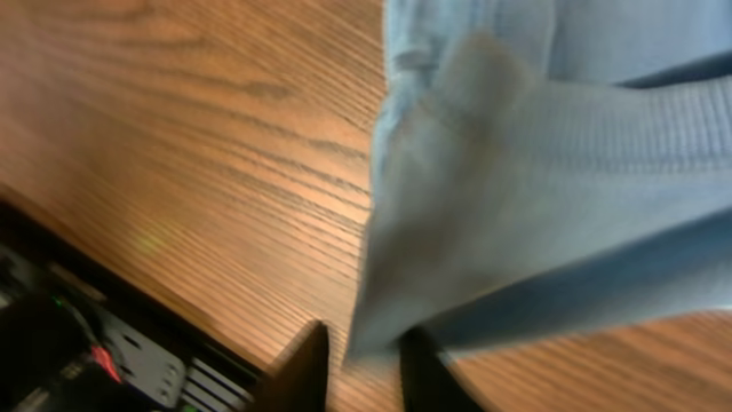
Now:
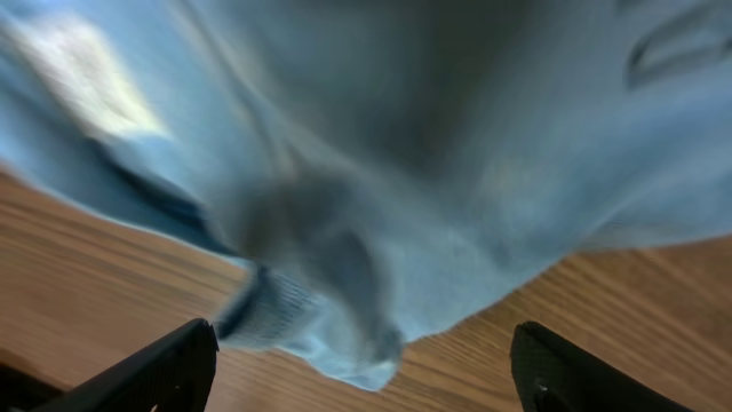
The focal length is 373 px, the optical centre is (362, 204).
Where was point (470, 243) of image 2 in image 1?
out of view
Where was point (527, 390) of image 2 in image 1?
on the gripper
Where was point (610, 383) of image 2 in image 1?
on the gripper
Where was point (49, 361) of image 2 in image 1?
[237, 320]
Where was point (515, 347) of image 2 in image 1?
on the gripper
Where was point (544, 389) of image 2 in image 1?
on the gripper
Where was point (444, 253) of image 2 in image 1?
out of view
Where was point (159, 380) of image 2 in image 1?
on the gripper
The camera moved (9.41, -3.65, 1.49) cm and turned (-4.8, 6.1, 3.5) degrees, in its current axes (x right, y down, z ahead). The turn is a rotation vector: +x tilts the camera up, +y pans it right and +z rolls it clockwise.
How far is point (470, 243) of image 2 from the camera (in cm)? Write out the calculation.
Match in image 1: out of view, so can't triangulate
Depth by eye ~ 13.1 cm
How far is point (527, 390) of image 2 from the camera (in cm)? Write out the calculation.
Match in image 1: it moves with the camera, so can't triangulate
Depth by eye ~ 8.7 cm
